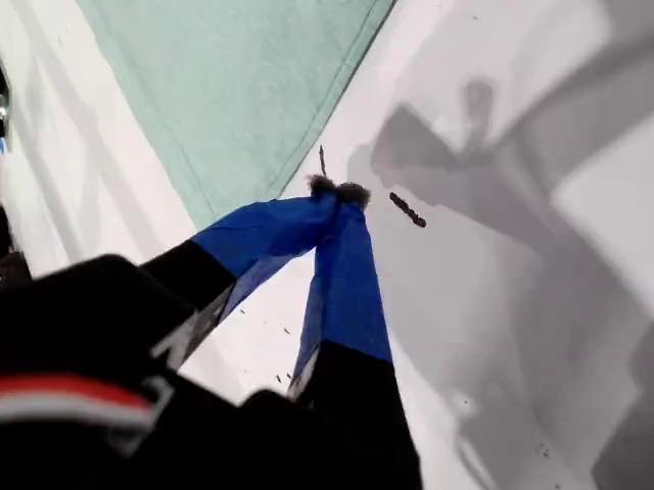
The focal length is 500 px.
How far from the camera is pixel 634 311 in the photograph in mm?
123

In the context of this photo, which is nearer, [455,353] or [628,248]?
[628,248]

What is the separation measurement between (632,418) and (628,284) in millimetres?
36

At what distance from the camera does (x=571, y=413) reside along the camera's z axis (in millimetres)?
141

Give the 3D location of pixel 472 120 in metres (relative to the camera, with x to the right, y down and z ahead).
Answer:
(0.041, -0.035, 0.140)

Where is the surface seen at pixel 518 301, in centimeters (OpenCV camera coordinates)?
(5.6, 1.6, 14.5)

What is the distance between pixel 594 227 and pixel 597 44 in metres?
0.042

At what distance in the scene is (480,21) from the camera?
0.132 m

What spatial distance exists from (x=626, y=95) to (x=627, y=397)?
75 mm

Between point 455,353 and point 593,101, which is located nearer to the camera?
point 593,101

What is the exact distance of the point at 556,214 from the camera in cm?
13.0

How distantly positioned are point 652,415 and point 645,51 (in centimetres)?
8.7

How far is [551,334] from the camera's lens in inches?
5.51

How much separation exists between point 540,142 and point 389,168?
5.1cm

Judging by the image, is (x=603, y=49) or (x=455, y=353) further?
(x=455, y=353)

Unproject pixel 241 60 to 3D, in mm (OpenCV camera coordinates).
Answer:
(-34, -76, 208)

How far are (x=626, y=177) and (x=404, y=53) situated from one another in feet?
0.234

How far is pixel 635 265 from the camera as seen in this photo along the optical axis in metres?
0.120

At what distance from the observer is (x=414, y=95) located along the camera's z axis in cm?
15.3

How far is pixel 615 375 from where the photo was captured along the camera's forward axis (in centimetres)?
13.0

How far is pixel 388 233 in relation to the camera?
17.5 cm
